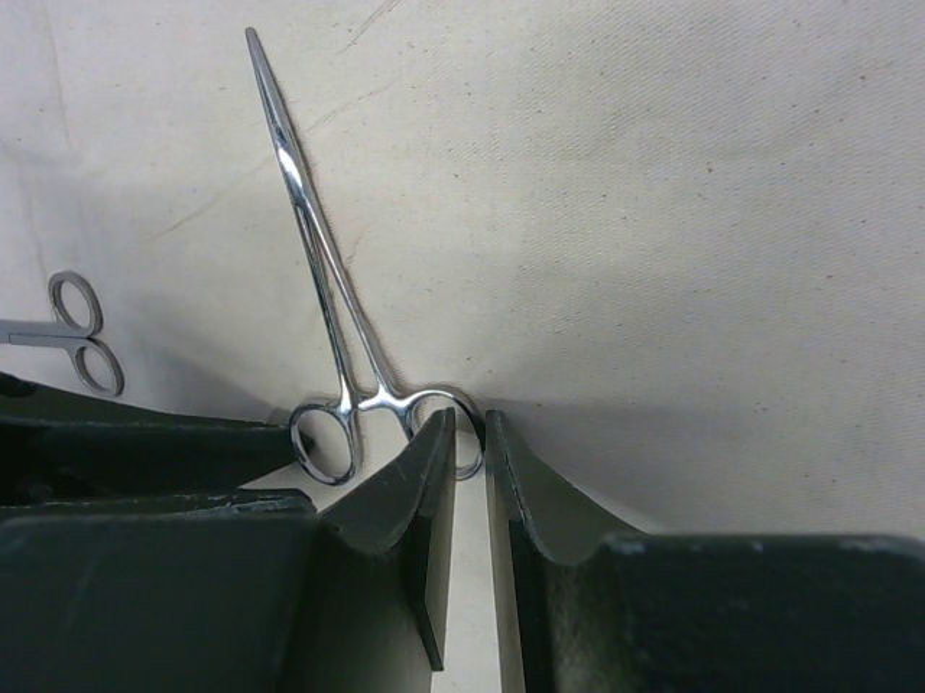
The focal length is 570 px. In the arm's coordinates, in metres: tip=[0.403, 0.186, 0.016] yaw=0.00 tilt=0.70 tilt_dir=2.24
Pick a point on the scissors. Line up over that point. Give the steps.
Scissors: pixel (386, 397)
Going straight down, the gripper lands at: (472, 420)
Error right in the picture ≈ -0.029 m
Error up in the picture ≈ 0.000 m
Picture right, in the arm's axes = (cos(yaw), sin(yaw)) = (cos(0.00), sin(0.00)) = (1.000, 0.000)
Picture up, in the arm's axes = (-sin(yaw), cos(yaw)) = (0.000, 1.000)
Move = error right * picture right + error up * picture up = -0.029 * (1.000, 0.000) + 0.000 * (0.000, 1.000) = (-0.029, 0.000) m
Goal = tip + move = (0.403, 0.186) + (-0.029, 0.000) = (0.374, 0.186) m
Distance to move = sqrt((-0.029)^2 + 0.000^2) = 0.029 m
Lined up before moving (within 0.02 m)? 0.029 >= 0.02, so no
